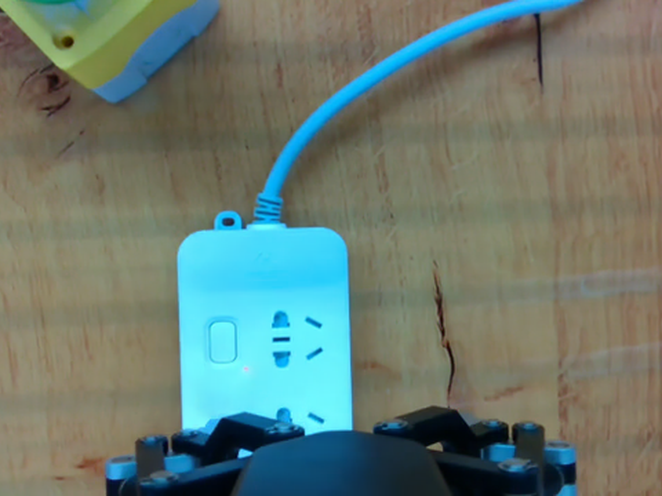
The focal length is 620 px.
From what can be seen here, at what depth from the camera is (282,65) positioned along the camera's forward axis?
0.300 metres

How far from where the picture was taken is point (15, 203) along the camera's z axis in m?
0.292

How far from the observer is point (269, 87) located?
11.80 inches

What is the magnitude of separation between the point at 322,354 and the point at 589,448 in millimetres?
151

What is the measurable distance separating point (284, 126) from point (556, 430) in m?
0.203

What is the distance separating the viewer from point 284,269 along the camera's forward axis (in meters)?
0.271

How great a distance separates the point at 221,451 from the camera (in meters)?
0.163

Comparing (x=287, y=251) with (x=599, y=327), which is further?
(x=599, y=327)

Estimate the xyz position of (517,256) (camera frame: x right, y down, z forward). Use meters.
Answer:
(0.093, 0.004, 0.309)

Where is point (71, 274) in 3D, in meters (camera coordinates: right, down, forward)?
(-0.121, 0.013, 0.295)

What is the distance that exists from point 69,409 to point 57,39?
0.167 metres

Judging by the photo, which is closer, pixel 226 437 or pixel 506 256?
pixel 226 437

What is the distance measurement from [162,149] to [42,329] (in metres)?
0.101

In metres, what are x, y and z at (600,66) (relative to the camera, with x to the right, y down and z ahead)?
(0.135, -0.090, 0.311)

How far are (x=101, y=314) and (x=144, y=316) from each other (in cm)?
2.0

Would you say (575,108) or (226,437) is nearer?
(226,437)

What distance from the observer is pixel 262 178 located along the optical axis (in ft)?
0.985

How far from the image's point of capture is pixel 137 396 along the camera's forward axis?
29.7 centimetres

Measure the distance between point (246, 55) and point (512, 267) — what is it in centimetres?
16.6

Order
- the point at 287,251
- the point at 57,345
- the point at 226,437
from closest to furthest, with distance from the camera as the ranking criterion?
the point at 226,437 → the point at 287,251 → the point at 57,345

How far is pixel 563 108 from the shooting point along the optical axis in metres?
0.310

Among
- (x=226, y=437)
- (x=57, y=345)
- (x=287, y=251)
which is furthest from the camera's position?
(x=57, y=345)

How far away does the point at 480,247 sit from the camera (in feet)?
1.010
